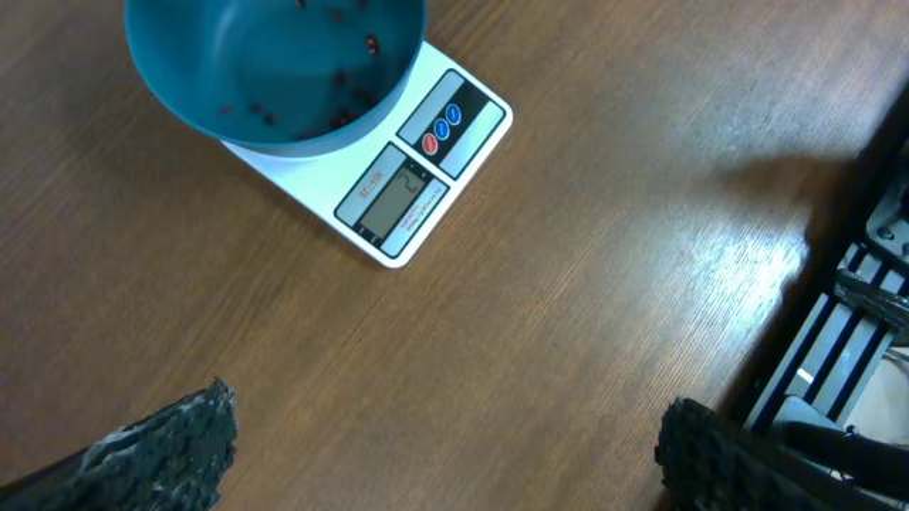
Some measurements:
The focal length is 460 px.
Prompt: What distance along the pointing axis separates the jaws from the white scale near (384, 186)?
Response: roughly 9.7 inches

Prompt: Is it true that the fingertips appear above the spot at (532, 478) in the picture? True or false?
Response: true

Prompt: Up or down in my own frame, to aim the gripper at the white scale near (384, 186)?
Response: down

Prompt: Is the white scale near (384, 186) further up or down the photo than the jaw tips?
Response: up

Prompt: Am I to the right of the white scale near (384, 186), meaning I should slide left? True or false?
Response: true

